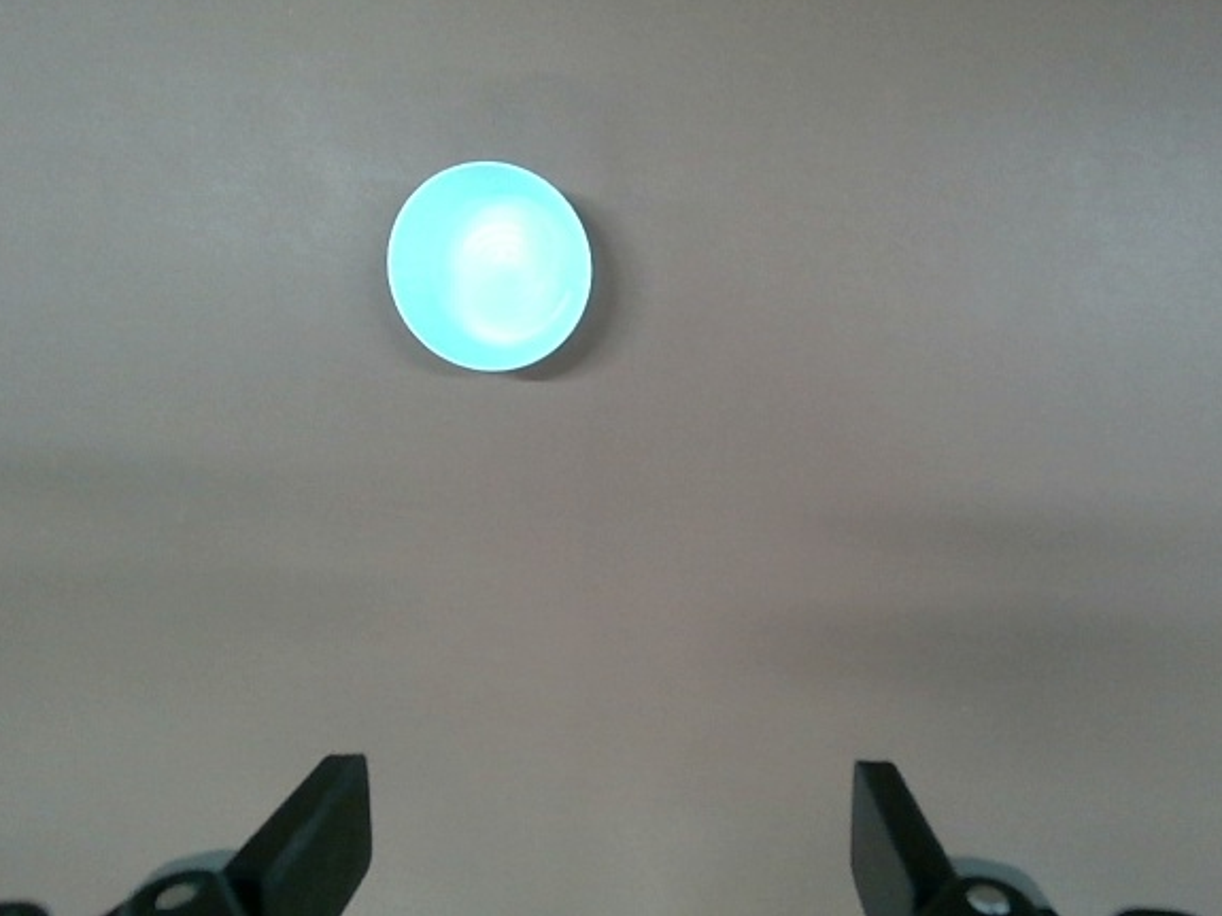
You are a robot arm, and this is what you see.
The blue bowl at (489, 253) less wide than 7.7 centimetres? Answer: No.
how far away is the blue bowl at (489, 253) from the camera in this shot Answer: 50.6 centimetres.
